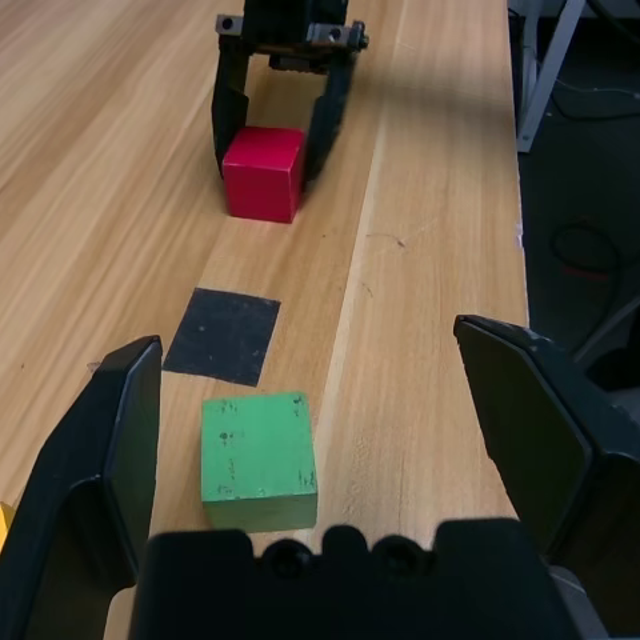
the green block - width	4.1 cm.
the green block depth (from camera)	19.1 cm.
